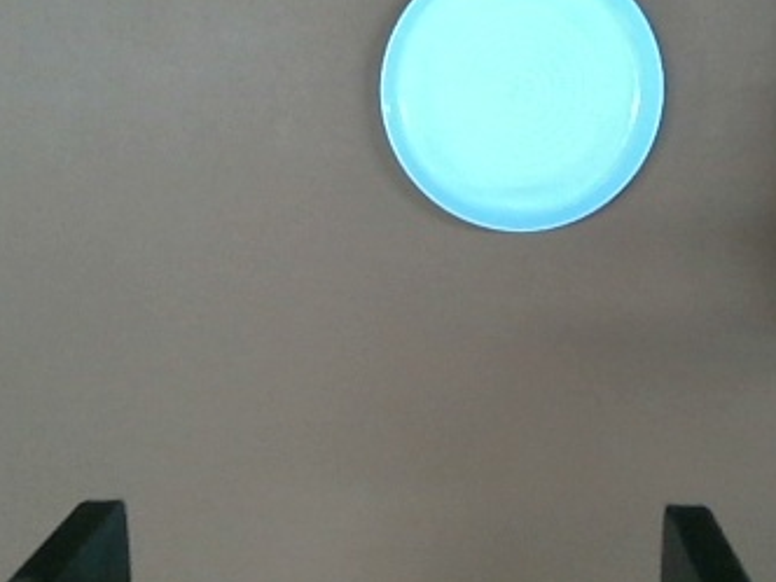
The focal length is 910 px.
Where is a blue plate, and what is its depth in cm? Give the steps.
Location: (520, 64)
Edge pixels: (382, 88), (662, 88)
Size in pixels = 662 - 382 = 280 px
Actual size: about 18.6 cm
Distance = focal length * actual size / size in pixels = 910 * 18.6 / 280 = 60.5 cm
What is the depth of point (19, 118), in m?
0.613
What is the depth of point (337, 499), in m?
0.646
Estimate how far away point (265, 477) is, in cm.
64.4
